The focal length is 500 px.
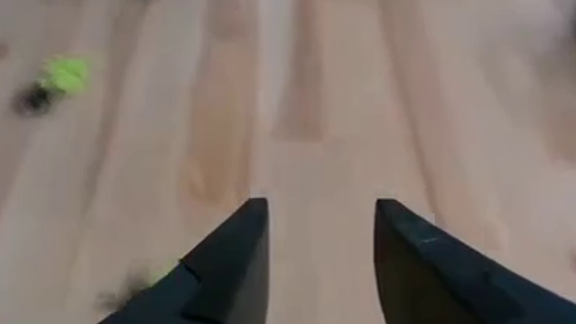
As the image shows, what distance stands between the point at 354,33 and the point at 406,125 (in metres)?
0.095

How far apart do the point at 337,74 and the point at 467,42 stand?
10.8cm

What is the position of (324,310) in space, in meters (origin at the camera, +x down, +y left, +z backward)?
(0.070, -0.017, -0.239)

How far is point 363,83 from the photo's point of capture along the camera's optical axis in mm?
336

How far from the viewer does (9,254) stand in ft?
0.820

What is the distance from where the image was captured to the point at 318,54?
0.354 m

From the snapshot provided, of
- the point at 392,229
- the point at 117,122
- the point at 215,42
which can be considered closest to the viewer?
the point at 392,229

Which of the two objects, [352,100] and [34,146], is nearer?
[34,146]

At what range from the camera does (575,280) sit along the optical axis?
0.254 meters

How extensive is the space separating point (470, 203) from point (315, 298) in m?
0.105

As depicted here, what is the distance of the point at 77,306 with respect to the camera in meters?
0.235

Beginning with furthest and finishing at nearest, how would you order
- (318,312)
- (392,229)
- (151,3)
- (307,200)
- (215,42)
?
1. (151,3)
2. (215,42)
3. (307,200)
4. (318,312)
5. (392,229)

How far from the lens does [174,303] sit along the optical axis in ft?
0.209

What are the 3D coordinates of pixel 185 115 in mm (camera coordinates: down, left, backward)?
(-29, 64, -312)

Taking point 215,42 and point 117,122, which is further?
point 215,42

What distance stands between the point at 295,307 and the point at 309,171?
0.082 meters

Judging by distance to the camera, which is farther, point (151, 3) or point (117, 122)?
point (151, 3)

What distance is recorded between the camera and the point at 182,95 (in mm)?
322

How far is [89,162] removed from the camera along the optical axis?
0.941 feet

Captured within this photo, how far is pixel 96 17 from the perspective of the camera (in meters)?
0.370

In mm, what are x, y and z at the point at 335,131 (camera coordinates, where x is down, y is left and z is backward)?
(-19, -29, -309)

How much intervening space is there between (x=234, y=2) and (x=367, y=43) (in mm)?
111

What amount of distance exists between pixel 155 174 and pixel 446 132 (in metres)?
0.178
